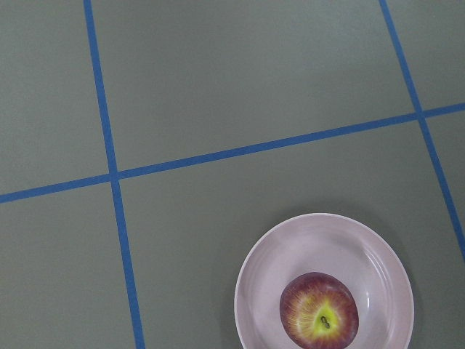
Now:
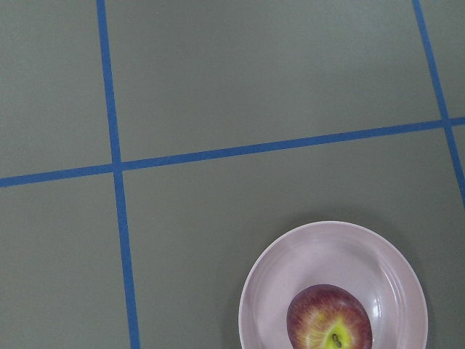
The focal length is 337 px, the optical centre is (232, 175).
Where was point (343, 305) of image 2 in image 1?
[328, 288]
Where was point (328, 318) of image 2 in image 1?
[315, 301]
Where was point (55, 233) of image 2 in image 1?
[59, 241]
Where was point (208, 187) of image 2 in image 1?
[200, 189]
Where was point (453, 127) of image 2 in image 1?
[426, 119]
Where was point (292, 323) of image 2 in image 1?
[283, 309]
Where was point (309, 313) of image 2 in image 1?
[297, 297]
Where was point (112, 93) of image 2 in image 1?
[106, 108]
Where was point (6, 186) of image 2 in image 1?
[11, 200]
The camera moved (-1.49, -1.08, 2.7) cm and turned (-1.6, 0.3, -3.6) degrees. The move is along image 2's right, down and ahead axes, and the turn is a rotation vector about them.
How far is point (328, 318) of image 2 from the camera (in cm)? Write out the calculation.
Match in image 1: (315, 301)
Lens distortion: small
Without the rotation = (315, 301) rotated by (1.6, -0.3, 3.6) degrees = (305, 295)
Shift in x = 305 − 328 = -23 px
Pixels from centre = 305 − 232 = 73 px
Depth = (focal length × move right − pixels from centre × move ahead) / shift = (337 × (-1.49) − 73 × 2.7) / (-23) = (-502.13 − 197.1) / (-23) = -699.23 / (-23) = 30.4 cm
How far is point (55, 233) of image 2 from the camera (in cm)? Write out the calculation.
Match in image 1: (59, 241)
Lens distortion: small
Without the rotation = (59, 241) rotated by (1.6, -0.3, 3.6) degrees = (54, 220)
Shift in y = 220 − 233 = -13 px
Pixels from centre = 220 − 175 = 45 px
Depth = (focal length × move down − pixels from centre × move ahead) / shift = (337 × (-1.08) − 45 × 2.7) / (-13) = (-363.96 − 121.5) / (-13) = -485.46 / (-13) = 37.3 cm
